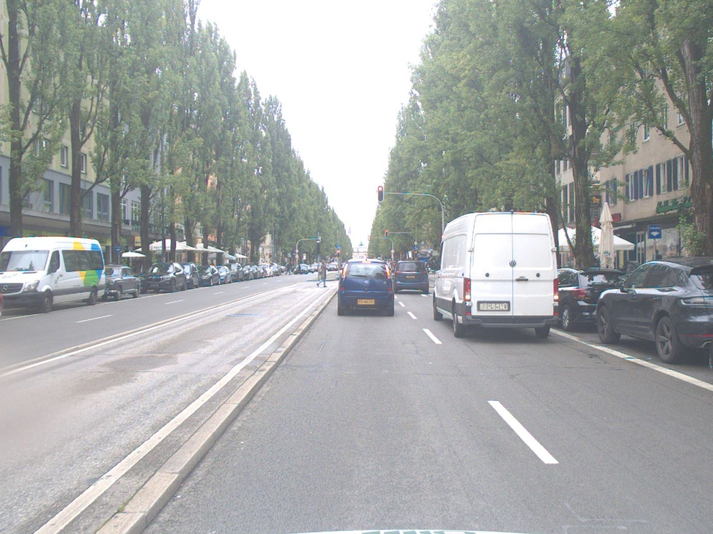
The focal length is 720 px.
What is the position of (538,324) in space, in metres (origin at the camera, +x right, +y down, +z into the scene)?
(3.57, 1.07, 14.08)

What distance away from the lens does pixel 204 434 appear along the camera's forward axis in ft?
20.3

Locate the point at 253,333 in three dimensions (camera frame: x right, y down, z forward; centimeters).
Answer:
(-207, 128, 1467)

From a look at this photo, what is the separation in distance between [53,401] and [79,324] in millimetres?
13247

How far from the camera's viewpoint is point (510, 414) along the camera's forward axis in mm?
7386

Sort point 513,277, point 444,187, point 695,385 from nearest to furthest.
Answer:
point 695,385 < point 513,277 < point 444,187

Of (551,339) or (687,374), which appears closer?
(687,374)

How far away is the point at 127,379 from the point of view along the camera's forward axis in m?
8.83

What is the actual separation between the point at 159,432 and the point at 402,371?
15.4 feet

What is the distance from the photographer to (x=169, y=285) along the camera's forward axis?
40907mm

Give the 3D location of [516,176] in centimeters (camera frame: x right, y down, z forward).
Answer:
(838, -451, 3753)

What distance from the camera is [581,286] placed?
53.8ft

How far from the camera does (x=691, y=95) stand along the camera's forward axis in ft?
68.5

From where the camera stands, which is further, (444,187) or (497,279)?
(444,187)

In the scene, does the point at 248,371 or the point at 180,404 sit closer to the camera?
the point at 180,404

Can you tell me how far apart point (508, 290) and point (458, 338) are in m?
1.53

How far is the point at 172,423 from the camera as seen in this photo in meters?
6.52

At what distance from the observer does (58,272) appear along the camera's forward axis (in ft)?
84.6

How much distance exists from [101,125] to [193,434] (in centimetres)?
4819

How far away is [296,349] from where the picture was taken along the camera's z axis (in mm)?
13009

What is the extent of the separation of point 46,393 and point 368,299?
1335 centimetres

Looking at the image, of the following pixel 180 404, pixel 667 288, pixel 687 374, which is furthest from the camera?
pixel 667 288

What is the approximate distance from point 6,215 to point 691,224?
121 feet
